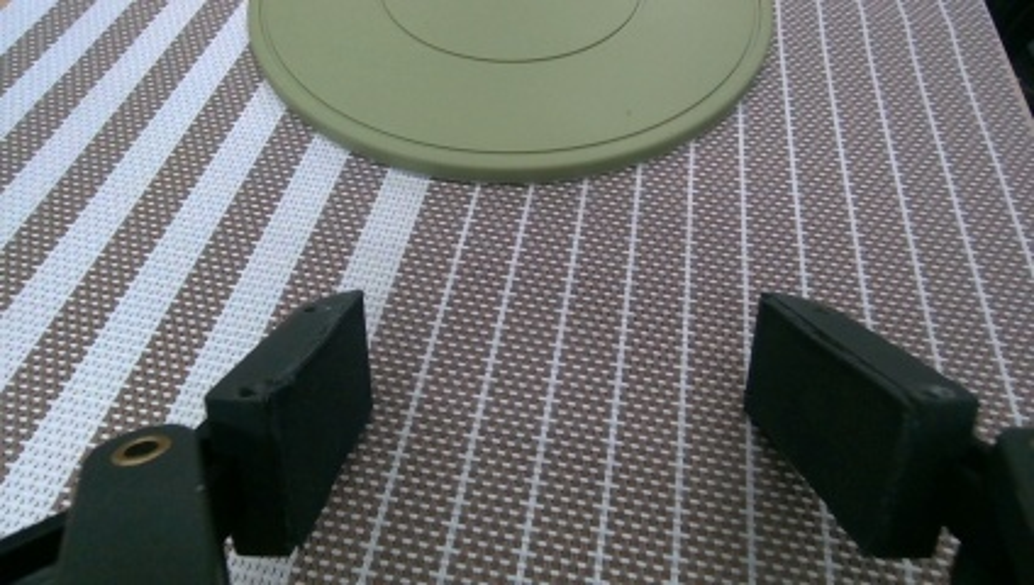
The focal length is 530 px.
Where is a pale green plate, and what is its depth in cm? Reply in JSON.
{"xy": [479, 91], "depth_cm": 14.0}
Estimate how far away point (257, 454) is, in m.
0.061
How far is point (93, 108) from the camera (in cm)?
14.3
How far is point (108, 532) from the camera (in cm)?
4.8
